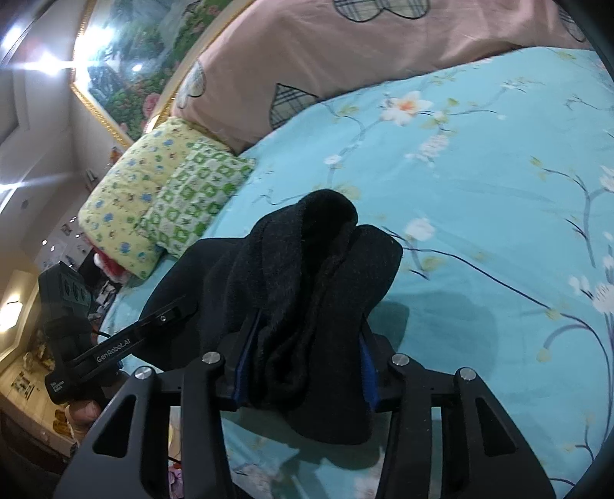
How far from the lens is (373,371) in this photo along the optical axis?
7.2 centimetres

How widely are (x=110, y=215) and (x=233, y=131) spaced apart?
466 mm

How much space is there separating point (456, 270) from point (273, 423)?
191 mm

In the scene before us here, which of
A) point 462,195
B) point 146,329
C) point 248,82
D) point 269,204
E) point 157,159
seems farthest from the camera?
point 157,159

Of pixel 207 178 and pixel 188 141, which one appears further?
pixel 188 141

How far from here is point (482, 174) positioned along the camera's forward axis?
174 millimetres

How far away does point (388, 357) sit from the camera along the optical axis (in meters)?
0.078

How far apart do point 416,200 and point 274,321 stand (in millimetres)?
197

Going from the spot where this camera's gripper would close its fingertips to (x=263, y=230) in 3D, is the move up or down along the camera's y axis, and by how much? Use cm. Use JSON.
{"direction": "up", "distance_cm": 4.8}

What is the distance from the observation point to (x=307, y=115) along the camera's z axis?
0.508 meters

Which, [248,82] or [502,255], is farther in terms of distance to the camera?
[248,82]

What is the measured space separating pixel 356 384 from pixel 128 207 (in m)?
0.744

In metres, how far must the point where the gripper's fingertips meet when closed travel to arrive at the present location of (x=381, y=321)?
0.068

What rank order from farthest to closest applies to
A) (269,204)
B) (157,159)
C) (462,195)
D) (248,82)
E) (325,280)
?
(157,159) → (248,82) → (269,204) → (462,195) → (325,280)

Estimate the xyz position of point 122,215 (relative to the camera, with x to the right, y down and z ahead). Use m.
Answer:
(-0.540, -0.110, 0.538)

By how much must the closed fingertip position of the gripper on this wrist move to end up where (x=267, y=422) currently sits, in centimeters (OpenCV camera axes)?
(-3.3, 11.0, 3.6)

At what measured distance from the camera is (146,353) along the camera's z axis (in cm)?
16.5

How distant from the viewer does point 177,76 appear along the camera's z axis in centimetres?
70.6

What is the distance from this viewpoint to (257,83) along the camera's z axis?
495mm

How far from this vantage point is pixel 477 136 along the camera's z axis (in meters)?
0.199

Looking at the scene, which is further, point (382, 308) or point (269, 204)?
point (269, 204)

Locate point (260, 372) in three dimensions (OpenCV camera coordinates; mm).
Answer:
(-19, 50, 89)

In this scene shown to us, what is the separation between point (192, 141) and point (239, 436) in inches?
31.08

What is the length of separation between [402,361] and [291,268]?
61 millimetres

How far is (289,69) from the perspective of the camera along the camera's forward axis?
44.6 centimetres

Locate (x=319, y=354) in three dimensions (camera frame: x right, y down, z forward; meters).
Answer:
(0.006, 0.044, 0.096)

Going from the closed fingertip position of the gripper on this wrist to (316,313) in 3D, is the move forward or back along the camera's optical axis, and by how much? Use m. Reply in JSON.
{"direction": "back", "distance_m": 0.026}
